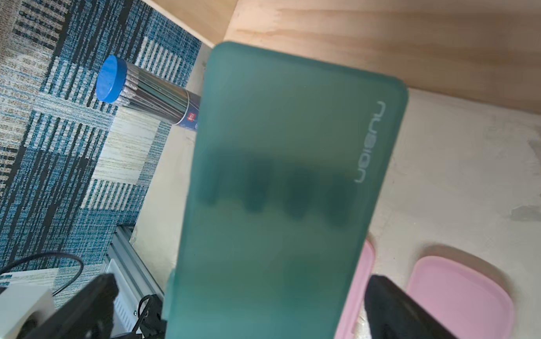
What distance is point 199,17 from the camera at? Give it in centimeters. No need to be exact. About 19 centimeters.
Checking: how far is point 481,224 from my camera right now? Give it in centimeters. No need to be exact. About 29 centimeters.
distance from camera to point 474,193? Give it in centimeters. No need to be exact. About 29 centimeters.
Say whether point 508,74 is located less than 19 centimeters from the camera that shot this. Yes.
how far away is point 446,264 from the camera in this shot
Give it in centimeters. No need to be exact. About 30 centimeters.
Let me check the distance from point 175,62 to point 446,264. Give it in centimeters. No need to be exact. About 61 centimeters.
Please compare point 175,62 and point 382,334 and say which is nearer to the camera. Point 382,334.
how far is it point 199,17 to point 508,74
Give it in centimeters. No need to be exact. About 18 centimeters.
